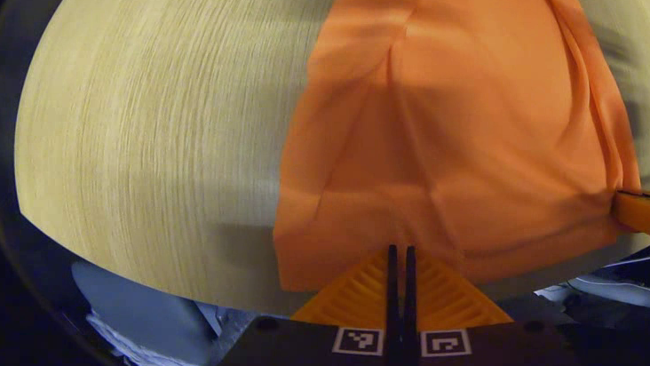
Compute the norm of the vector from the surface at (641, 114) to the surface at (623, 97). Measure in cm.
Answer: Looks like 3.7 cm.
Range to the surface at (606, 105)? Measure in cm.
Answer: That's 13.0 cm.
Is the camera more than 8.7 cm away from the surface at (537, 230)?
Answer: Yes
